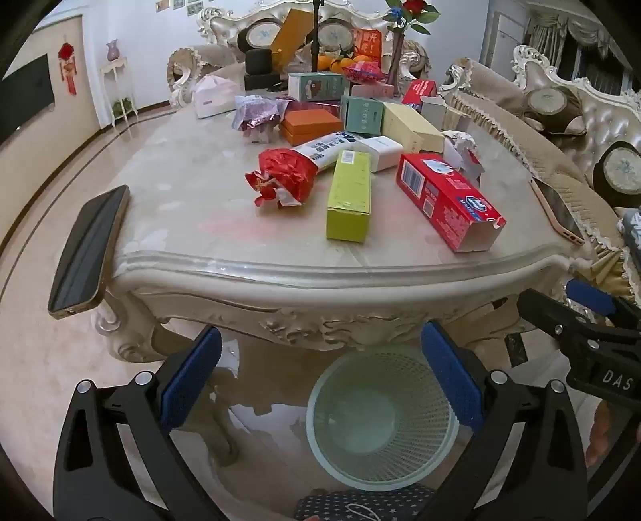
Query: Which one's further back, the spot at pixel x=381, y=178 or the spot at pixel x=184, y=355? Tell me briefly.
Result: The more distant is the spot at pixel x=381, y=178.
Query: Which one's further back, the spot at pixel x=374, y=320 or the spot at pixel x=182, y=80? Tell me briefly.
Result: The more distant is the spot at pixel x=182, y=80.
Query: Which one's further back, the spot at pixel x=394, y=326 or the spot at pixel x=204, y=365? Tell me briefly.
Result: The more distant is the spot at pixel x=394, y=326.
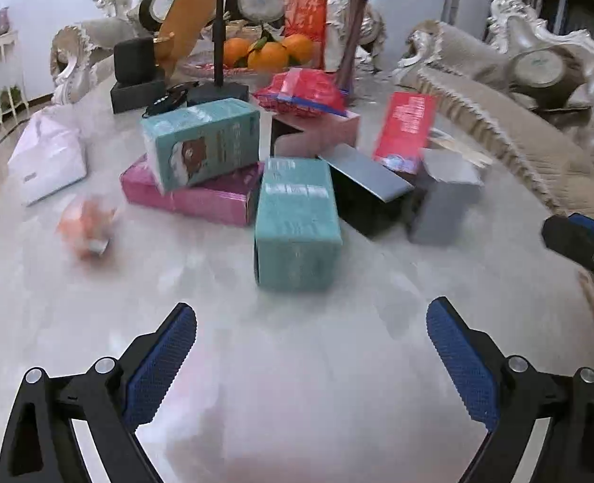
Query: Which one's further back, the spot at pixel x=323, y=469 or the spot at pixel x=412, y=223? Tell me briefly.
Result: The more distant is the spot at pixel x=412, y=223.
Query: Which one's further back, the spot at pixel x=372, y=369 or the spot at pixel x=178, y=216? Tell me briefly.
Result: The more distant is the spot at pixel x=178, y=216.
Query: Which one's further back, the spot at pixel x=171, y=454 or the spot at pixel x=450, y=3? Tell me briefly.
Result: The more distant is the spot at pixel x=450, y=3.
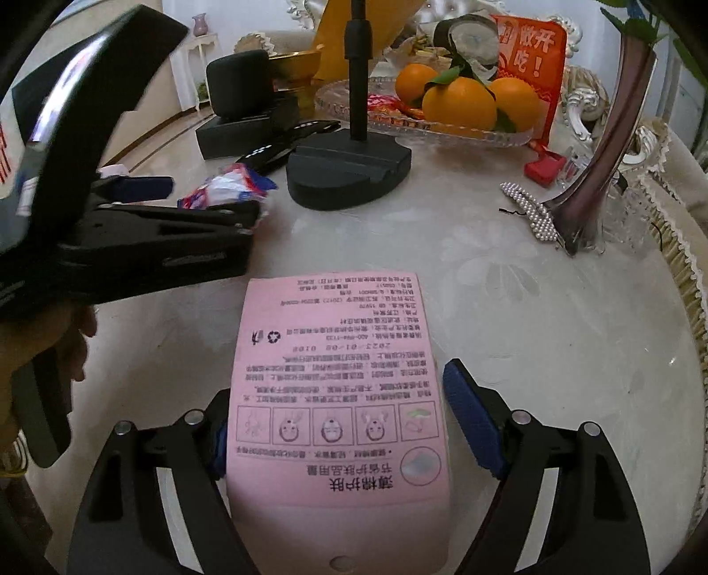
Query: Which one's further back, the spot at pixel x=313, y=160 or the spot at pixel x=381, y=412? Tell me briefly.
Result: The more distant is the spot at pixel x=313, y=160.
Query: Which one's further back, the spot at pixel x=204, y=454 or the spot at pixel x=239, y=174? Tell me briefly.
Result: The more distant is the spot at pixel x=239, y=174.
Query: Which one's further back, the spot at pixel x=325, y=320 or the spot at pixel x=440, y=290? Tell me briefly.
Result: The more distant is the spot at pixel x=440, y=290.
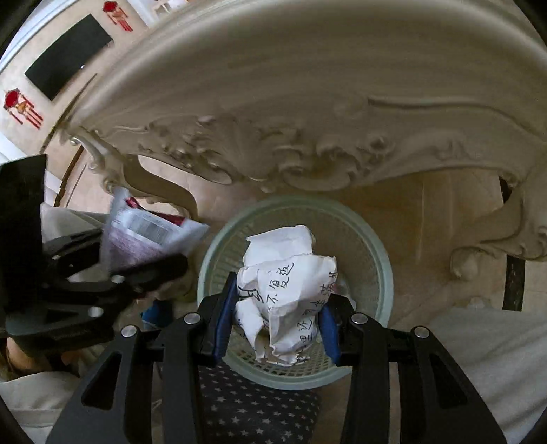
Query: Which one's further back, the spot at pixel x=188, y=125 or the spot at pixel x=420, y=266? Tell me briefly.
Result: The more distant is the spot at pixel x=420, y=266.
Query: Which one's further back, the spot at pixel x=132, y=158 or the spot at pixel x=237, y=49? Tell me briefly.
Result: The more distant is the spot at pixel x=132, y=158.
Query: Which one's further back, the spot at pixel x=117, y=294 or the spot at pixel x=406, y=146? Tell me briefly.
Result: The more distant is the spot at pixel x=406, y=146.
